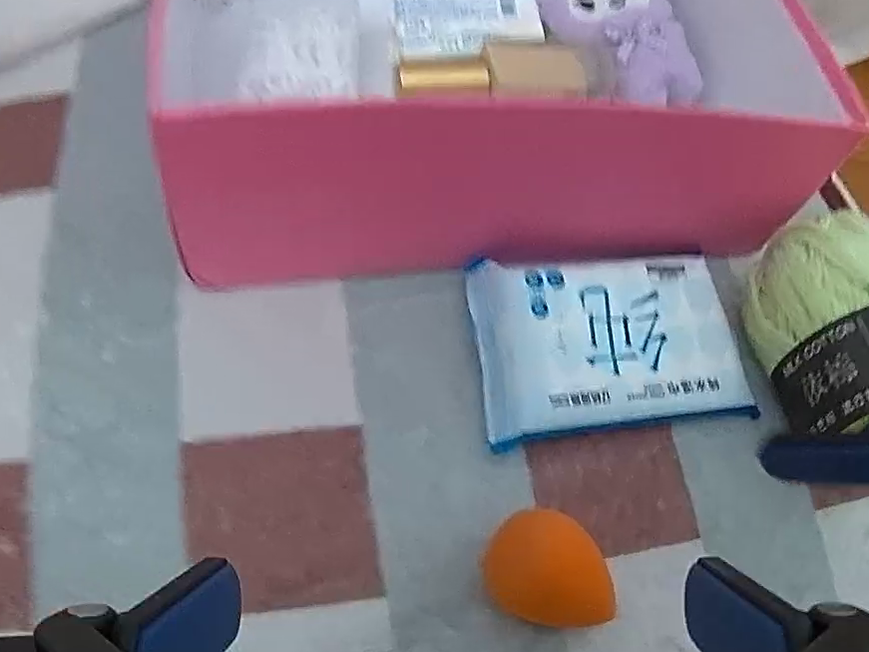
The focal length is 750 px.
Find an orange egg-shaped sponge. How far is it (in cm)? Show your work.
Location: (549, 567)
Edge pixels: (480, 568), (609, 568)
Size in pixels = 609 − 480 = 129 px
Real size ≈ 4.6 cm
Depth = focal length × real size ÷ size in pixels = 750 × 4.6 ÷ 129 = 26.7 cm
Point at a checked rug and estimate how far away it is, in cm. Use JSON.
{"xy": [70, 397], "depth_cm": 27.1}
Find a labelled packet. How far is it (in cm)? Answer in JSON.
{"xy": [459, 23], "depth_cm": 34.8}
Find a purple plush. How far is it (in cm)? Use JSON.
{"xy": [624, 28], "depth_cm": 35.6}
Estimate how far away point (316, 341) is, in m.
0.299
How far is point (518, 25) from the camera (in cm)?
35.3
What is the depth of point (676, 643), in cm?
27.4
